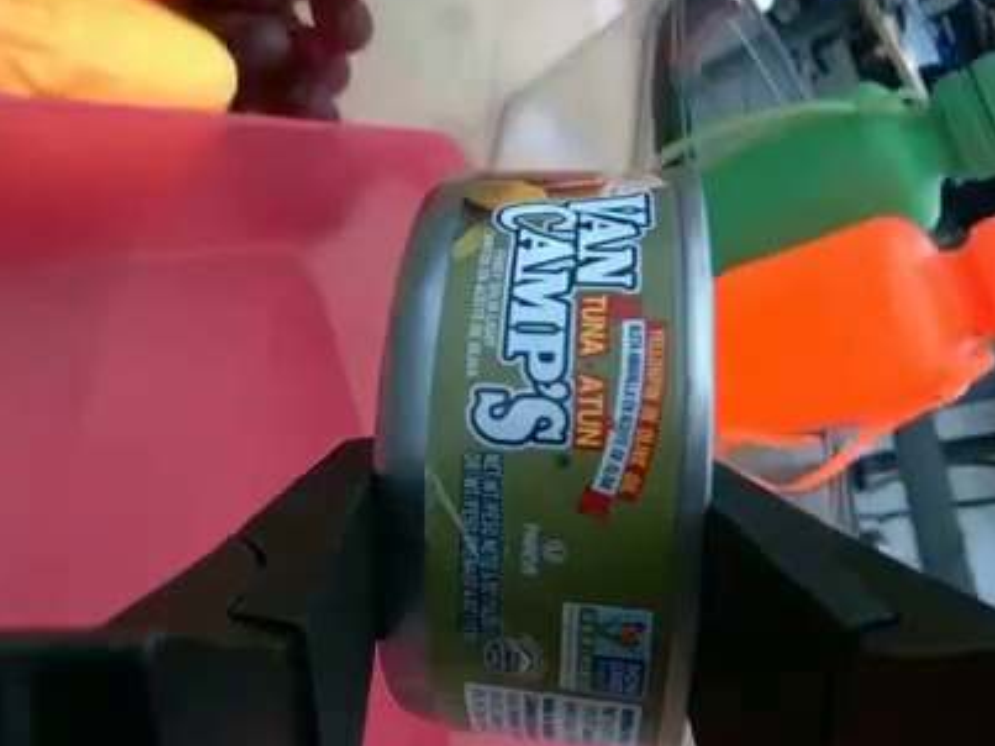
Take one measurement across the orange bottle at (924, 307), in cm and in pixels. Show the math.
Physical size ≈ 6.5 cm
Opposite edges: (893, 219), (956, 395)
Size in the image = √((956 - 893)² + (395 - 219)²) = 187 px
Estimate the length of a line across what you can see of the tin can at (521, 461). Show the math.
Physical size ≈ 3.5 cm
Opposite edges: (378, 458), (709, 467)
Size in the image = √((709 - 378)² + (467 - 458)²) = 331 px
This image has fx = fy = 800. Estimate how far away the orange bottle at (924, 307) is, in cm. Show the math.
Depth = focal length × physical size / size in the image = 800 × 6.5 / 187 = 27.8 cm
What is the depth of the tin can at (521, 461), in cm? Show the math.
Depth = focal length × physical size / size in the image = 800 × 3.5 / 331 = 8.5 cm
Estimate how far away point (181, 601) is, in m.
0.062
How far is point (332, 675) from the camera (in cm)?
7.0
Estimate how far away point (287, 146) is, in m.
0.181
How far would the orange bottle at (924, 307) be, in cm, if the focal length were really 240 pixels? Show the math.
Depth = focal length × physical size / size in the image = 240 × 6.5 / 187 = 8.3 cm
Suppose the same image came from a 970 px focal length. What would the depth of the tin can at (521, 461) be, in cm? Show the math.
Depth = focal length × physical size / size in the image = 970 × 3.5 / 331 = 10.3 cm
